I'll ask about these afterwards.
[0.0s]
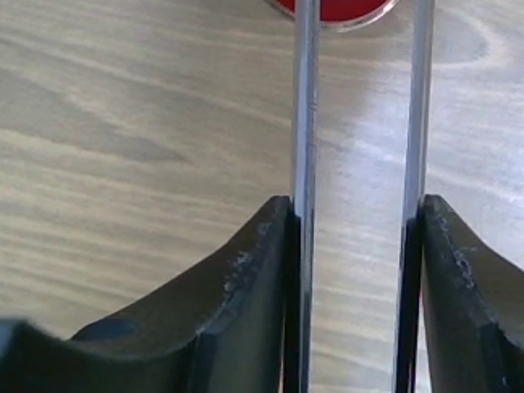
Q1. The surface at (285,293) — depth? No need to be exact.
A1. 13 cm.

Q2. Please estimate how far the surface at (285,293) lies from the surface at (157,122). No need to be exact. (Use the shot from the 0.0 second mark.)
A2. 15 cm.

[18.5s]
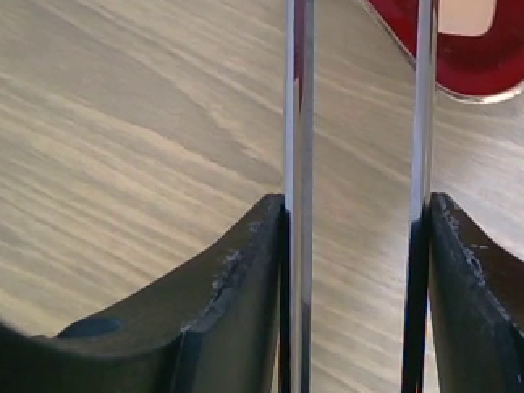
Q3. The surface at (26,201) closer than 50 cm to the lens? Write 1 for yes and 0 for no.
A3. 1

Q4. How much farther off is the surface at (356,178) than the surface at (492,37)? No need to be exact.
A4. 4 cm.

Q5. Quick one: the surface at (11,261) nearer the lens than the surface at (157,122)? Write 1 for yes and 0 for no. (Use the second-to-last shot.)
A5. 0

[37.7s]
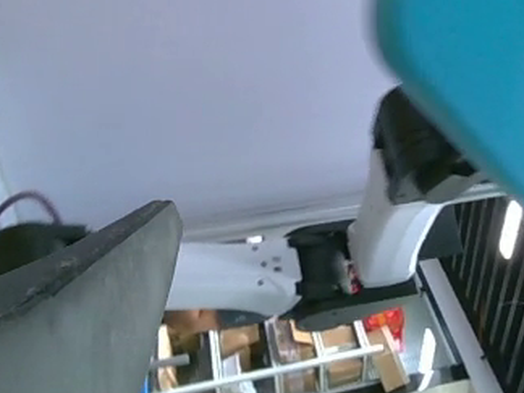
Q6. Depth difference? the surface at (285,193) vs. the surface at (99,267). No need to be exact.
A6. 84 cm.

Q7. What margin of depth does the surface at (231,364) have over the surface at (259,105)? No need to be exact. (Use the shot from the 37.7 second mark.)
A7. 339 cm.

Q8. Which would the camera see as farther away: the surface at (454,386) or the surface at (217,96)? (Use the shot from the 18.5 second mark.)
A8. The surface at (217,96).

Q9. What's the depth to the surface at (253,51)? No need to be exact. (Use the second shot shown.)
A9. 28 cm.

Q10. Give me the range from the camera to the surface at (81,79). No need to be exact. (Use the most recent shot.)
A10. 79 cm.

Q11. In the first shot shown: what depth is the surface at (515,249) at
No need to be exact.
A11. 27 cm.

